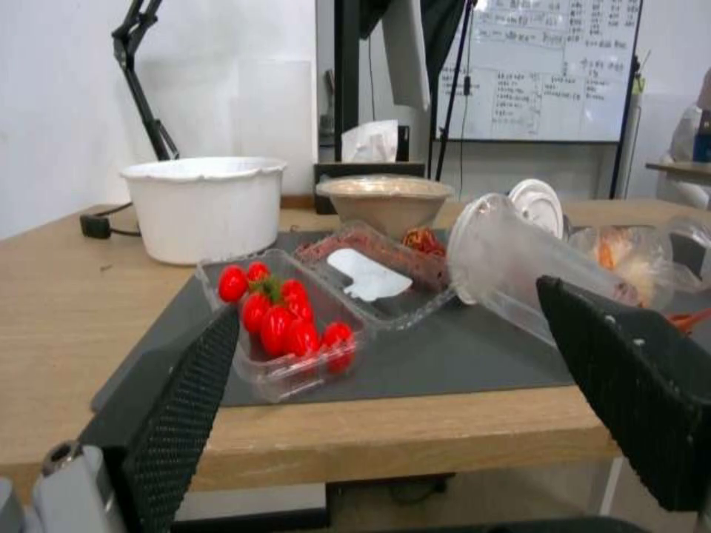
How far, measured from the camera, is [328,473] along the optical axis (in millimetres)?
212

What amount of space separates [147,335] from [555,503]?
124.5cm

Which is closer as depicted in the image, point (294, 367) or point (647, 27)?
point (294, 367)

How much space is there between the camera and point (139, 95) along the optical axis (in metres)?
0.658

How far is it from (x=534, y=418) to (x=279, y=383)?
6.38 inches

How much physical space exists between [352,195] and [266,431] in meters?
0.299

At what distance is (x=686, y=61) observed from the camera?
2791 millimetres

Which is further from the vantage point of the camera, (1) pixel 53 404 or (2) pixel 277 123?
(2) pixel 277 123

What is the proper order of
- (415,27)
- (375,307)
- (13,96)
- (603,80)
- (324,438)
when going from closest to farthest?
1. (324,438)
2. (375,307)
3. (13,96)
4. (415,27)
5. (603,80)

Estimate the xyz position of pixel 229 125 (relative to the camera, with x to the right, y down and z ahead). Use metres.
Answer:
(-0.279, -0.238, 0.766)

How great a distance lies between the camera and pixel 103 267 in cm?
45.4

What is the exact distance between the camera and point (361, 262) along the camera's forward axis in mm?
394

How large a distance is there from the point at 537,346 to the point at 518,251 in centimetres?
6.2

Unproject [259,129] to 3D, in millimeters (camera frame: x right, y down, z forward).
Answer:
(-205, -222, 737)

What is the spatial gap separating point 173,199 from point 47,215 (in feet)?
1.916

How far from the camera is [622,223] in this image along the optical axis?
2.163ft

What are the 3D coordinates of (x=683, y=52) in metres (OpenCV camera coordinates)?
(2.511, -1.289, 2.770)

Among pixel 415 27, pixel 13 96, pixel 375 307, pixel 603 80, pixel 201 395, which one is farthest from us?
pixel 603 80

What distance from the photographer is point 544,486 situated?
1.175 meters

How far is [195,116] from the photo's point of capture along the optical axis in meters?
0.757

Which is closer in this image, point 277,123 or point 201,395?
point 201,395

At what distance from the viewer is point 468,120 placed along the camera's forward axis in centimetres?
258.8

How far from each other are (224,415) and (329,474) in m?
0.073
